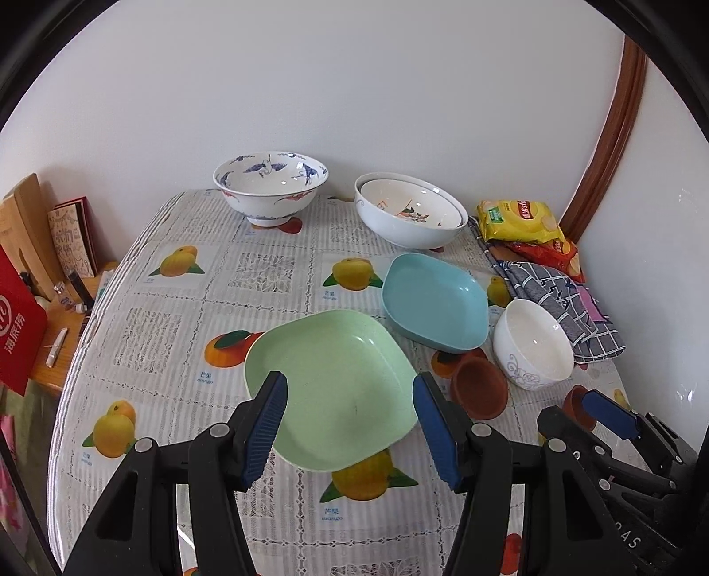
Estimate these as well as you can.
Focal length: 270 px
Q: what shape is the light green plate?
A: a square with rounded corners
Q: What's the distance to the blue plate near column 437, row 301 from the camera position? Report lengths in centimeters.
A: 35.4 cm.
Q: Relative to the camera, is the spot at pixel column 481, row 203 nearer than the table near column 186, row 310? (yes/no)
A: No.
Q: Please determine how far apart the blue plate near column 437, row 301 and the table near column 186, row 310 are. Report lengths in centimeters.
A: 31.8 cm.
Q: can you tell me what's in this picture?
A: a robot gripper is over a table with a fruit-print cloth, holding plates, bowls, snack bags and a checked cloth item.
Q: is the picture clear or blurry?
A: it's mostly clear and evenly lit, with dark curved edges at the corners.
